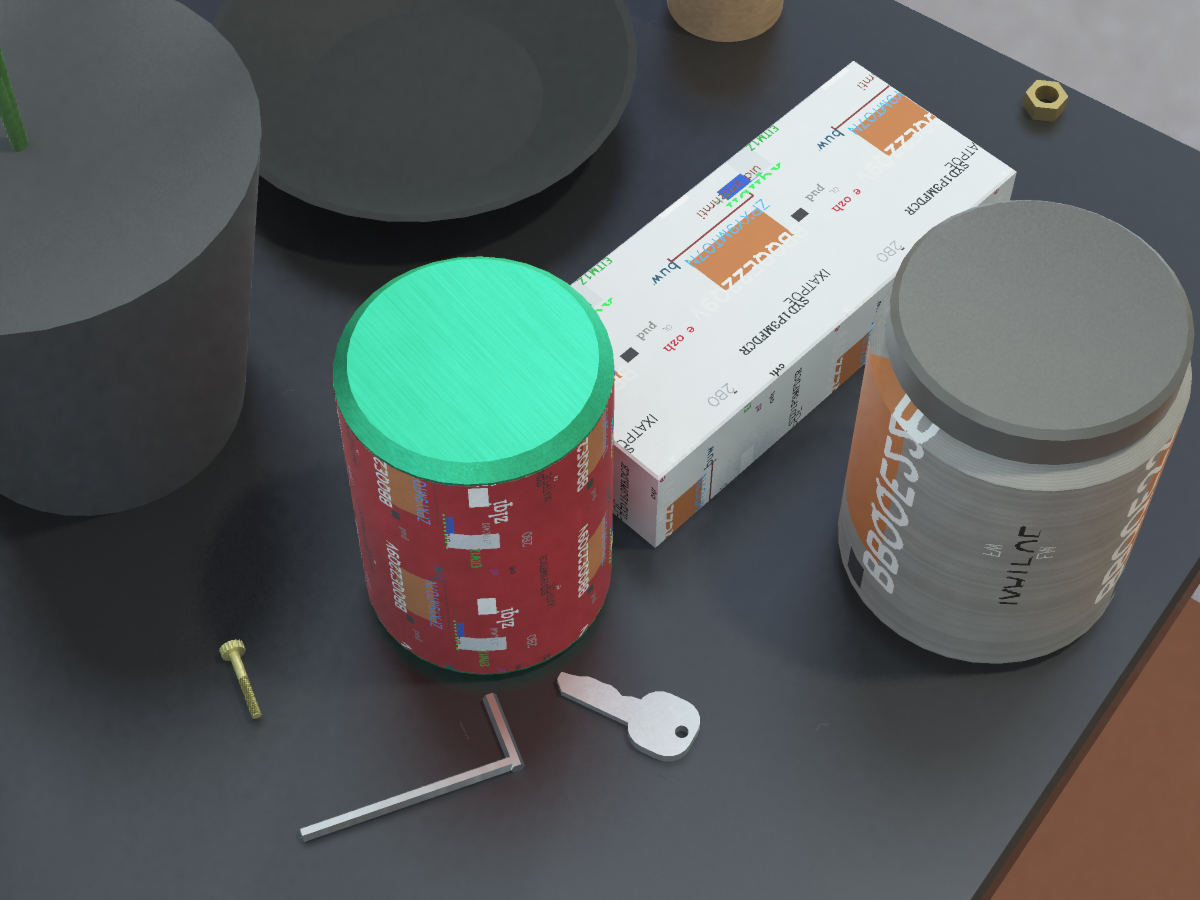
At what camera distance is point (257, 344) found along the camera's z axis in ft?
2.355

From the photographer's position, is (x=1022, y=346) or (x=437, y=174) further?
(x=437, y=174)

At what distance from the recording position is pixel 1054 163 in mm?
762

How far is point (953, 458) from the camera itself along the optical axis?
0.573 m

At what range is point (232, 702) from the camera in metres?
0.645

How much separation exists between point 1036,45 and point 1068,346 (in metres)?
0.705

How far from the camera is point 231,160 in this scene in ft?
1.984

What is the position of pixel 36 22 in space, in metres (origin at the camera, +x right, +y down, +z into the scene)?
(-0.161, -0.122, 0.634)

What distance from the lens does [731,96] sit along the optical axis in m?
0.779

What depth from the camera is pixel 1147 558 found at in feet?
2.210

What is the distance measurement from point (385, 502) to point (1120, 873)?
938 millimetres

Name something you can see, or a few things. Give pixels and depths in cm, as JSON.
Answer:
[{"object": "nut", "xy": [1046, 93], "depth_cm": 77.6}, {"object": "key", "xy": [640, 715], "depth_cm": 63.9}]

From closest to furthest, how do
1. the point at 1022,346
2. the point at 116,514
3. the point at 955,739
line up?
the point at 1022,346 < the point at 955,739 < the point at 116,514

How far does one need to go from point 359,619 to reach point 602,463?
0.359 ft

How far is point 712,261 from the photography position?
687 mm

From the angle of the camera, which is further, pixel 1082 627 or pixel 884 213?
pixel 884 213

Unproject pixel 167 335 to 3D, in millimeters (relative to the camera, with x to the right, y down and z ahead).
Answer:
(-118, -31, 605)

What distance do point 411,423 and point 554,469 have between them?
0.126 feet
